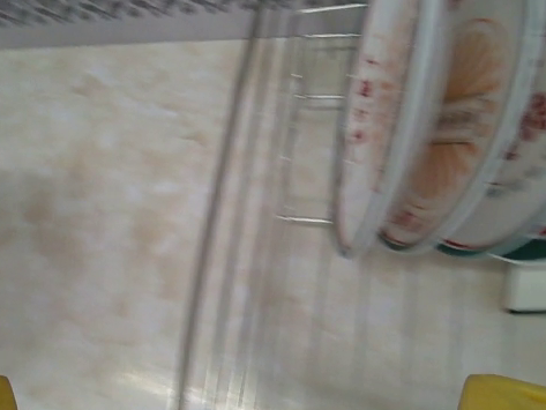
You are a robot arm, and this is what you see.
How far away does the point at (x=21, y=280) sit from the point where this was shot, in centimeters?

about 41.6 cm

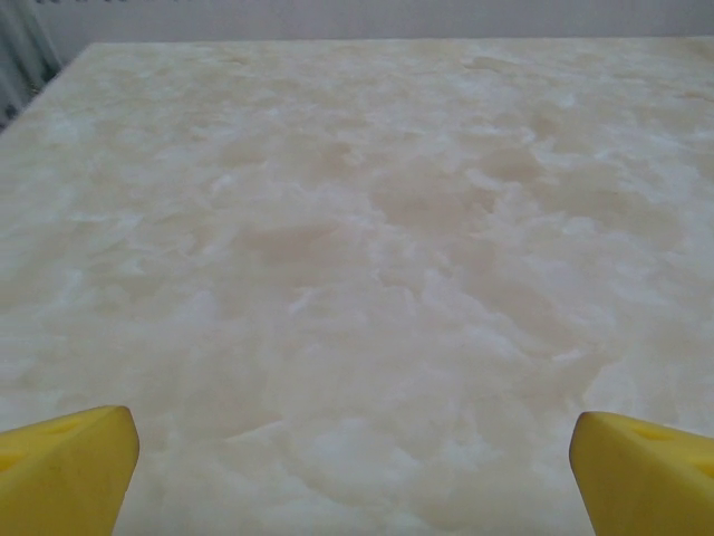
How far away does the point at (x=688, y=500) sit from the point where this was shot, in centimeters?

about 6.4 cm

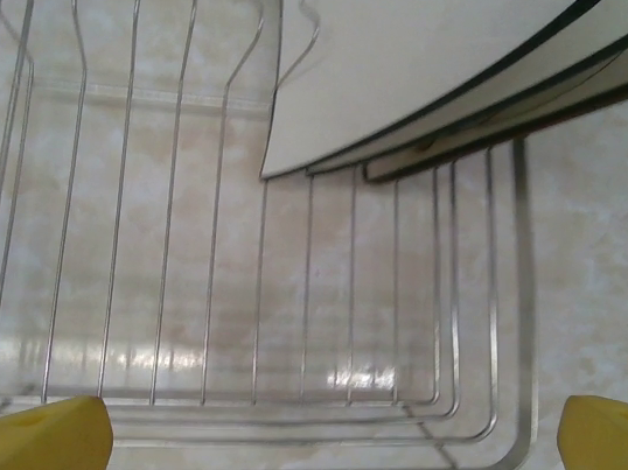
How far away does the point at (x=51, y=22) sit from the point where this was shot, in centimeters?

about 33.5 cm

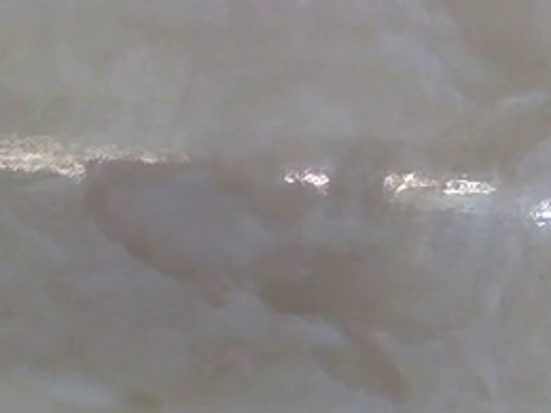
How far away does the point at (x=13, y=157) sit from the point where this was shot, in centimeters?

about 22.9 cm

